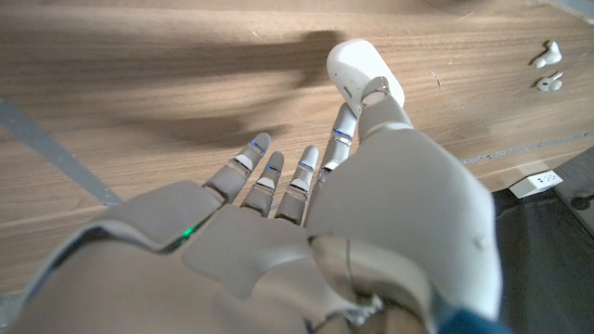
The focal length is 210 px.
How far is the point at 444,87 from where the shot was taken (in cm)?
24.7

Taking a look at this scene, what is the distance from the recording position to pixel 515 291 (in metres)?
0.625

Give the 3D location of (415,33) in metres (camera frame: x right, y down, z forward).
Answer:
(0.101, -0.114, 0.181)

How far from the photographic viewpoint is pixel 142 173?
21.2 centimetres

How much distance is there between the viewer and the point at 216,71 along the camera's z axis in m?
0.157

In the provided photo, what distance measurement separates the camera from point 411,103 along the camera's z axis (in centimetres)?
25.2

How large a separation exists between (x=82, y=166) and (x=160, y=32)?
5.64 inches

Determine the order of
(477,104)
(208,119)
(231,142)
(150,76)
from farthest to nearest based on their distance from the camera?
(477,104) → (231,142) → (208,119) → (150,76)

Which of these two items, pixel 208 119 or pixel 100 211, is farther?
pixel 100 211

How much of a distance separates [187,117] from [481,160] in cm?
59.7

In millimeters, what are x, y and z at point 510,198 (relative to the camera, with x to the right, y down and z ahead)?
(812, 85, 797)

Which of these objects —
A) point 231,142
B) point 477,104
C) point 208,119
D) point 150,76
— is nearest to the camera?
point 150,76

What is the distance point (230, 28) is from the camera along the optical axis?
0.454 ft

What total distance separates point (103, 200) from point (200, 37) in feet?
0.670

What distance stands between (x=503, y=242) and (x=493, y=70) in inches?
28.50

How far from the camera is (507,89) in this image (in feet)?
0.947

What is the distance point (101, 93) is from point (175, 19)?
0.075m

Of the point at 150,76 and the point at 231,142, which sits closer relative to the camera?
the point at 150,76

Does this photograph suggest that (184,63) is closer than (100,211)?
Yes

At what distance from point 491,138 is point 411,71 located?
319 millimetres

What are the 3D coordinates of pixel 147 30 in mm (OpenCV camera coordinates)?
(-94, -82, 126)

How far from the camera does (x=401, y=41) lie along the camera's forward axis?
0.183m

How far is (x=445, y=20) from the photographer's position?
18.1 centimetres
